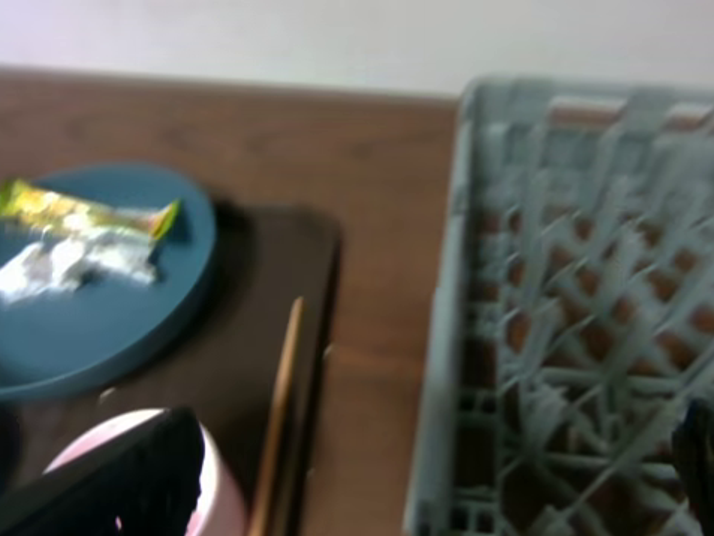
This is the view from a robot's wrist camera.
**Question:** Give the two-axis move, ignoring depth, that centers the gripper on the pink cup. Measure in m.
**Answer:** 0.096 to the left / 0.113 down

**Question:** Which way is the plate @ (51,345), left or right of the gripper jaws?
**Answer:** left

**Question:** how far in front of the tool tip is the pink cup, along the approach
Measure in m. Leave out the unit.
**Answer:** 0.081

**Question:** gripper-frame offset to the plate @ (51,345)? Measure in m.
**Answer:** 0.273 to the left / 0.122 down / 0.216 forward

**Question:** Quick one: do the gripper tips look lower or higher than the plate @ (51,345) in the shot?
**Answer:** lower

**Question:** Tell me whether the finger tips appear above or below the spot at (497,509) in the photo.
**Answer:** above

